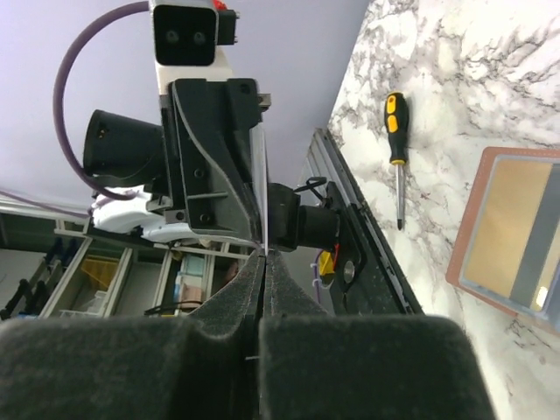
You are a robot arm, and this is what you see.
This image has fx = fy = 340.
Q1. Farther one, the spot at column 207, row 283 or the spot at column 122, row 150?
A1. The spot at column 207, row 283.

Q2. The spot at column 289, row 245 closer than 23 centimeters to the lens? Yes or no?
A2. No.

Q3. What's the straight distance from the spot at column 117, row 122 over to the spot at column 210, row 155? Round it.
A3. Approximately 14 centimeters.

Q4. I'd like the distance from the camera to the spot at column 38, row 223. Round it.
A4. Approximately 233 centimeters.

